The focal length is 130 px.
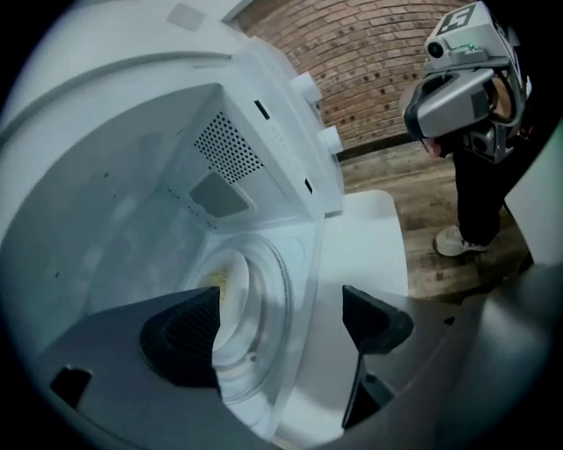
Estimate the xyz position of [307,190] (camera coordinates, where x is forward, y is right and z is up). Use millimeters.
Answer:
(161, 30, 42)

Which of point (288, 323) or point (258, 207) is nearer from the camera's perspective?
point (288, 323)

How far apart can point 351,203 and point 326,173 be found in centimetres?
9.2

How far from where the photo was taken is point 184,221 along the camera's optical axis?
24.9 centimetres

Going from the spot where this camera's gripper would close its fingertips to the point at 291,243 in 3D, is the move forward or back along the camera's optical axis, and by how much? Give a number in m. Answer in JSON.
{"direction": "forward", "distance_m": 0.063}

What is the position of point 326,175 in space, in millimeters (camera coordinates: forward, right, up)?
(158, 55, 61)

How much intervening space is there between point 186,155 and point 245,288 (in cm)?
17.6

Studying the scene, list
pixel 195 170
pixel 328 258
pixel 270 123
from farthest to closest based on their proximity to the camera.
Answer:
pixel 328 258 → pixel 195 170 → pixel 270 123

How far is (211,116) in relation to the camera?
0.087m

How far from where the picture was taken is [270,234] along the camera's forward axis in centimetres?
20.1

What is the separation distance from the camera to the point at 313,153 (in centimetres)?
13.9

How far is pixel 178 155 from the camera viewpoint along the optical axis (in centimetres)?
12.8

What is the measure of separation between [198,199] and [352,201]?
0.263 metres

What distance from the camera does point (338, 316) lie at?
0.426ft

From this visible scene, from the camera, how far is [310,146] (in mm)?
133

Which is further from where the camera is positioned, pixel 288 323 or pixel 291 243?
pixel 291 243

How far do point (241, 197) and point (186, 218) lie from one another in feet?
0.579

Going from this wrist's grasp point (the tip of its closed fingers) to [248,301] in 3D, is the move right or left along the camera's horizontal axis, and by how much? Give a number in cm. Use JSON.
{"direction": "left", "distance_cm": 5.1}

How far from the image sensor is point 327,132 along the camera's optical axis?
0.148 meters

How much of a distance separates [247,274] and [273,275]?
0.106 feet

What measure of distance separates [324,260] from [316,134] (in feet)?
0.529

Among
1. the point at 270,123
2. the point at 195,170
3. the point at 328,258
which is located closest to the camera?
the point at 270,123

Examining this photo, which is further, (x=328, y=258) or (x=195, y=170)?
(x=328, y=258)

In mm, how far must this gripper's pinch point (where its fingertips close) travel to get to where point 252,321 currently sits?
76

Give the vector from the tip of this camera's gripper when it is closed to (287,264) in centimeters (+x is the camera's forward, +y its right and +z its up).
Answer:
(4.8, -0.4, 0.4)

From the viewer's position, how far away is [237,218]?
0.214 meters

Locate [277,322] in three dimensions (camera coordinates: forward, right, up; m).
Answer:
(0.121, -0.006, -0.105)
